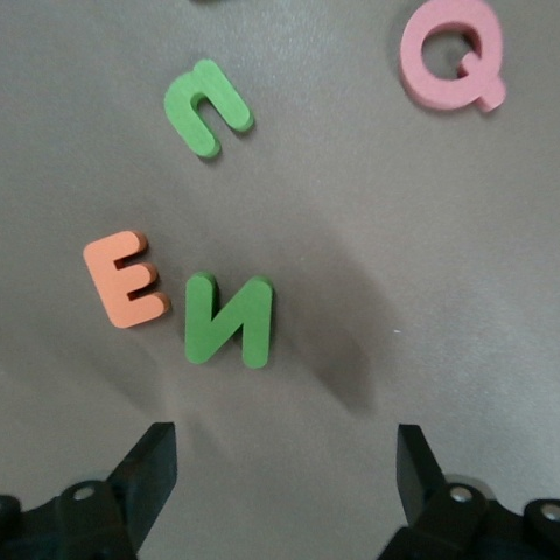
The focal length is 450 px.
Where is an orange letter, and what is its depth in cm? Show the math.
Location: (117, 280)
Opposite edges: (110, 235), (142, 322)
Size in the image = sqrt((142 - 110)^2 + (322 - 235)^2) = 93 px
Real size: about 3.2 cm
Depth = focal length * real size / size in the image = 450 * 3.2 / 93 = 15.5 cm
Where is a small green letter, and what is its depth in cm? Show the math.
Location: (249, 309)
Opposite edges: (186, 318), (270, 323)
Size in the image = sqrt((270 - 186)^2 + (323 - 318)^2) = 84 px
Real size: about 2.9 cm
Depth = focal length * real size / size in the image = 450 * 2.9 / 84 = 15.5 cm
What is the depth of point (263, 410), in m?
0.173
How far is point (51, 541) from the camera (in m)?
0.100
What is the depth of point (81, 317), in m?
0.166
